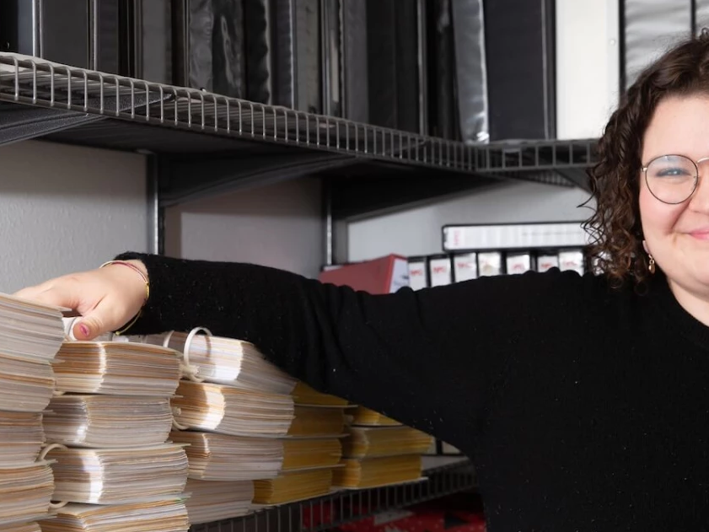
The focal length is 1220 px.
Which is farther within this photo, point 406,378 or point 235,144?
point 235,144

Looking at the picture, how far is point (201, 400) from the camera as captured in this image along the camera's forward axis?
1148 mm

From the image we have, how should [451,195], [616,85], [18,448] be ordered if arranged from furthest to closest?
[451,195], [616,85], [18,448]

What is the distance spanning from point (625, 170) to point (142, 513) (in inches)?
25.0

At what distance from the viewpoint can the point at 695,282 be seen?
3.86 ft

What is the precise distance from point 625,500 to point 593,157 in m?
0.71

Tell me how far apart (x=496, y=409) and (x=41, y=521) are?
1.50 ft

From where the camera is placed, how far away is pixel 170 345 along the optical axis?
3.80ft

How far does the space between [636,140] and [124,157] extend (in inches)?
27.2

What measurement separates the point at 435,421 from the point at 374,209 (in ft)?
2.86

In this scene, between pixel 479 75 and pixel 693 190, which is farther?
pixel 479 75

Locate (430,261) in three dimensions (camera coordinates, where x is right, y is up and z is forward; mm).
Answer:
(116, 6, 1866)

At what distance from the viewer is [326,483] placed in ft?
4.56

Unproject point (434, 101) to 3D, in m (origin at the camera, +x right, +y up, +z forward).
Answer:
(0.12, 0.25, 1.85)

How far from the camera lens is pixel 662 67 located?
125cm

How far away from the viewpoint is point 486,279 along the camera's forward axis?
50.7 inches

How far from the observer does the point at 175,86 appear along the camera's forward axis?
1246 mm

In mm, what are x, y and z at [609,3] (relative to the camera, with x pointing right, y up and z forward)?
(369, 378, 1754)

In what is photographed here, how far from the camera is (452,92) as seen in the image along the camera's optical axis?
1.87 m

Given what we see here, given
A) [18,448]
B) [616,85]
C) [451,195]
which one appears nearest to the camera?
[18,448]

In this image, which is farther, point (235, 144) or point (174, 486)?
point (235, 144)

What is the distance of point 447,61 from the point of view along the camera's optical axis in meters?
1.87

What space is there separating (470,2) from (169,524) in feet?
3.39
